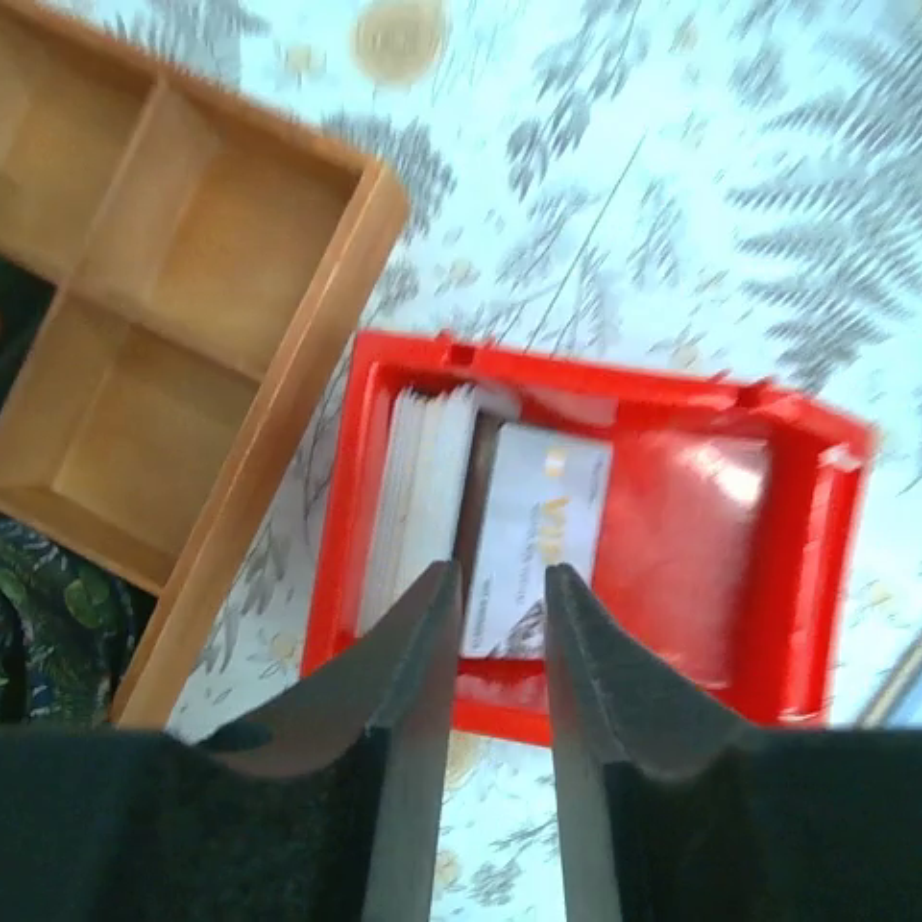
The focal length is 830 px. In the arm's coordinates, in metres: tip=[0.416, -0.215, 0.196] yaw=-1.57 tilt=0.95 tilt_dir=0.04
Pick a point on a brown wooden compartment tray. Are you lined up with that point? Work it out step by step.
Brown wooden compartment tray: pixel (208, 221)
Where the gripper would land, going straight down: (533, 549)
Offset right in the picture ≈ -0.136 m
Offset up in the picture ≈ 0.134 m
Picture right, in the arm's axes = (cos(yaw), sin(yaw)) = (cos(-1.57), sin(-1.57)) = (0.001, -1.000)
Picture up, in the arm's axes = (-sin(yaw), cos(yaw)) = (1.000, 0.001)
Move = offset right * picture right + offset up * picture up = -0.136 * (0.001, -1.000) + 0.134 * (1.000, 0.001) = (0.134, 0.136) m
New position = tip + move = (0.416, -0.215) + (0.134, 0.136) = (0.550, -0.079) m
Length of the move = sqrt(0.134^2 + 0.136^2) = 0.191 m
Lined up (within 0.02 m)? 0.191 >= 0.02, so no
